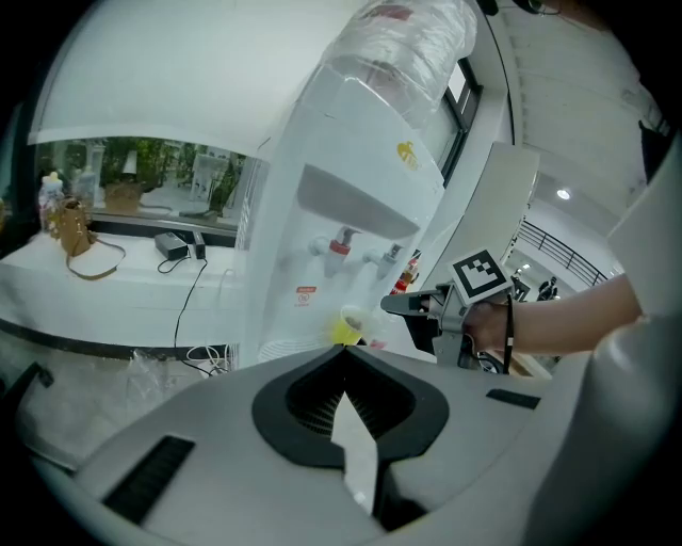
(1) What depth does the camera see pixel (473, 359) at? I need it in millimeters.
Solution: 161 mm.
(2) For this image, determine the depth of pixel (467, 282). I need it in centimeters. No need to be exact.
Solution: 17 cm.
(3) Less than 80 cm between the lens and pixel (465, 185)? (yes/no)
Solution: No.
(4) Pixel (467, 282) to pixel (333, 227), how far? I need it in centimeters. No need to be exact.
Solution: 19 cm.
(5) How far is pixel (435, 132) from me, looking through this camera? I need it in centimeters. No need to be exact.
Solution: 93 cm.
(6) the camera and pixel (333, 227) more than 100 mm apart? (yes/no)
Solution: Yes.
